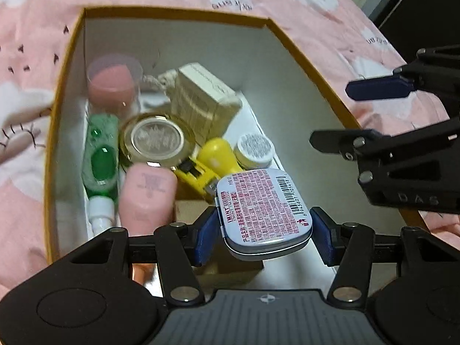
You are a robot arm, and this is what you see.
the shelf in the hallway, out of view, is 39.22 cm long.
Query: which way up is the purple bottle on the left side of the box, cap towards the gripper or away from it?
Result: the bottle there is actually green, not purple, and its white cap points towards the gripper.
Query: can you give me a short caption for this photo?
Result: a black gripper holds a small tin over a box of assorted small items on a pink patterned cloth.
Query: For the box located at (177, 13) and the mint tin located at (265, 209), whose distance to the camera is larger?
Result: the box
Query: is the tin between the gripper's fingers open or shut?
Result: it's shut.
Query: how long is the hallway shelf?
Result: the hallway shelf is 39.22 cm long.
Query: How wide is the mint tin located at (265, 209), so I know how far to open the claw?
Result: 4.4 centimeters
